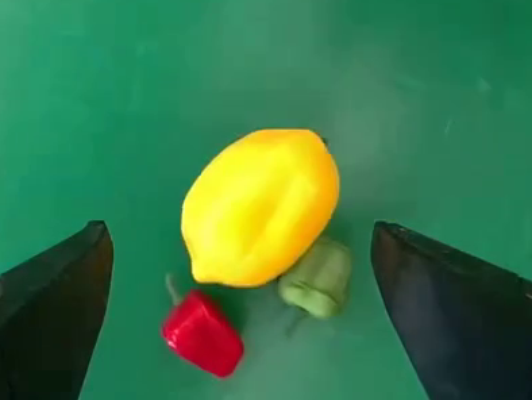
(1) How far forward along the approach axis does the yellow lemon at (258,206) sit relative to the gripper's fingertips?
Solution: 1.0 inches
